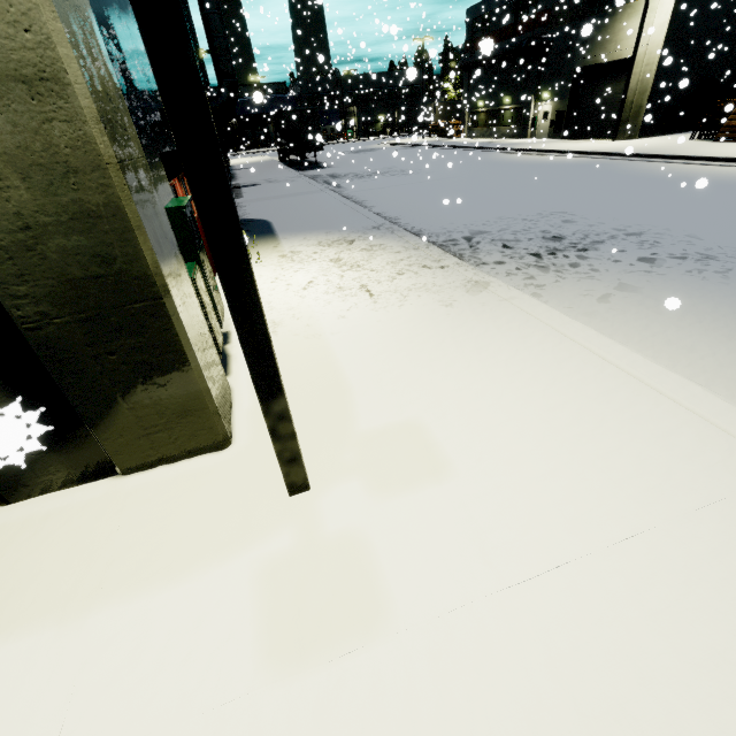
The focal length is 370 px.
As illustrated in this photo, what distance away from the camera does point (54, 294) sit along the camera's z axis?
245 centimetres

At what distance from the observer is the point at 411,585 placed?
2334 millimetres

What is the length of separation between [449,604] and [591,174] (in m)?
19.4

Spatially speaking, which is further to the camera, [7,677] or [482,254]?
[482,254]

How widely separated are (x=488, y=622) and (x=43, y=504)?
3.63 m

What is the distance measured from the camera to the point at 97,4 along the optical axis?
3.47 metres

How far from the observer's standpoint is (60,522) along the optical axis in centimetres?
296

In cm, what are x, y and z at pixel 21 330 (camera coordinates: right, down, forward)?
(-238, -26, 253)

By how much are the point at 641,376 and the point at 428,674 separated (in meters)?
3.50

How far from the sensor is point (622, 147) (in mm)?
20922

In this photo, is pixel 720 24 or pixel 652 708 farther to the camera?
pixel 720 24

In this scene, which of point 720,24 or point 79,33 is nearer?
point 79,33

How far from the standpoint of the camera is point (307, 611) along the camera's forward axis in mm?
2264

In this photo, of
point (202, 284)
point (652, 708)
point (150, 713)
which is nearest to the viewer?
point (652, 708)

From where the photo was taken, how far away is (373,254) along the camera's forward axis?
823 cm

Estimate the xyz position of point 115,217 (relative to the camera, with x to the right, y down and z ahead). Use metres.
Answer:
(-1.60, -0.95, 2.33)

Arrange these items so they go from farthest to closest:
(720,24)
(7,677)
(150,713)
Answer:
(720,24) → (7,677) → (150,713)

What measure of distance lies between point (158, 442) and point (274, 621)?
1863 mm

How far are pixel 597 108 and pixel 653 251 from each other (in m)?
27.5

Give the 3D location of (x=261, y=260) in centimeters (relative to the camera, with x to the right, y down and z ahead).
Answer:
(-243, -245, 840)

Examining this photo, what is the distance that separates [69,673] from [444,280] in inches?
251

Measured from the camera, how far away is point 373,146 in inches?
1861

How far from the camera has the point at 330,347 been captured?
4926mm
